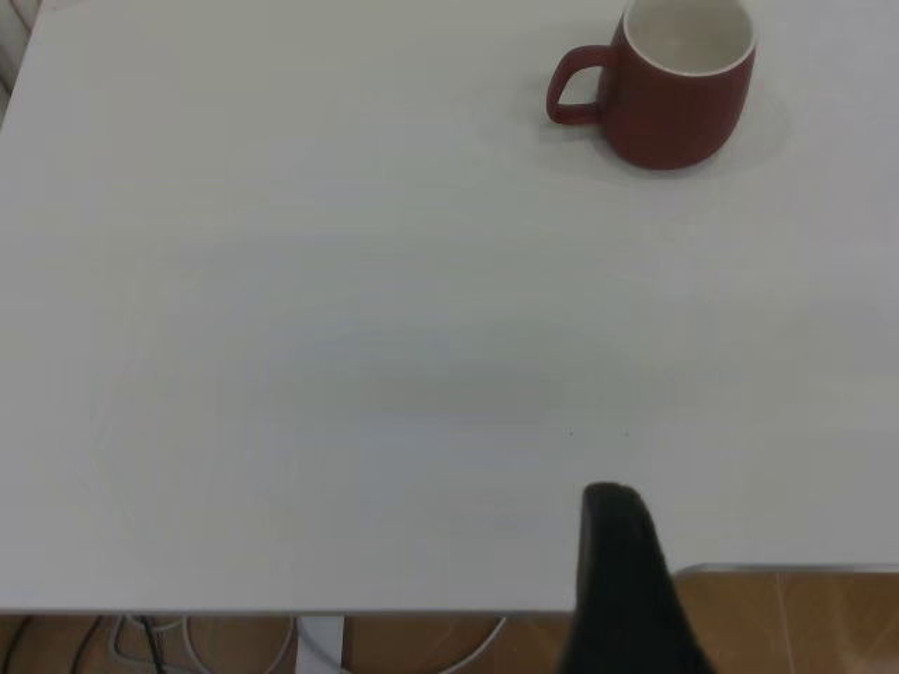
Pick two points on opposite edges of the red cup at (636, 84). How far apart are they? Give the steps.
Actual span ~ 12.2 cm
Edges: (549, 84), (747, 84)
Span in pixels = 747 - 549 = 198 px
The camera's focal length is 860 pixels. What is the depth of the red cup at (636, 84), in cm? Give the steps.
Distance = focal length * actual span / span in pixels = 860 * 12.2 / 198 = 53.0 cm
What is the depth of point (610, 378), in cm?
51.8
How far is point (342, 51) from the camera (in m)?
0.64
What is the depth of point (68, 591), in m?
0.48
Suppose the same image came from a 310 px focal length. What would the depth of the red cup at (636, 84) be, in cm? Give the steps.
Distance = focal length * actual span / span in pixels = 310 * 12.2 / 198 = 19.1 cm
